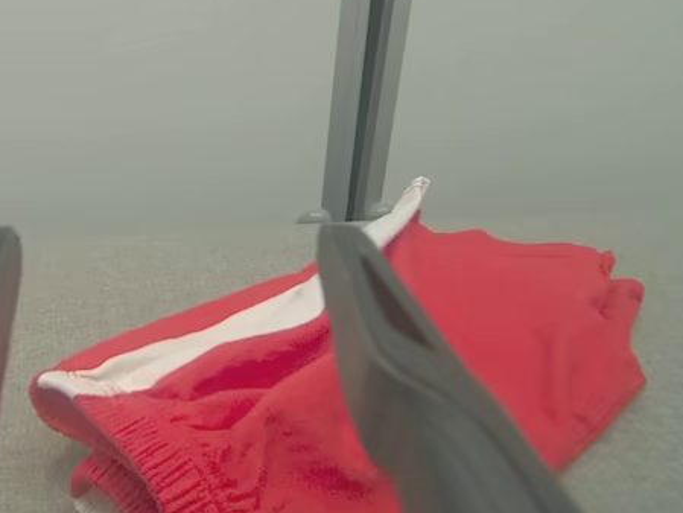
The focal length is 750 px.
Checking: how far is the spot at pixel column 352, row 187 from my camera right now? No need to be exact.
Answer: Maybe 31in.
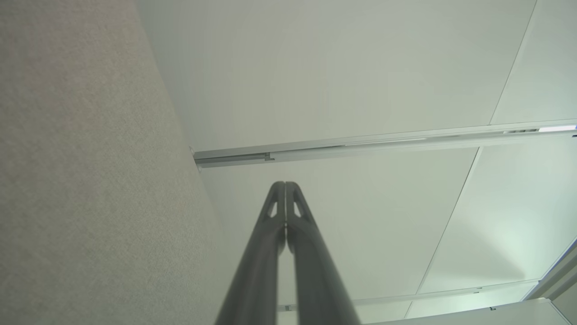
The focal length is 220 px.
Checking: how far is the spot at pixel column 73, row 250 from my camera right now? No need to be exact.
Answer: Maybe 6in.
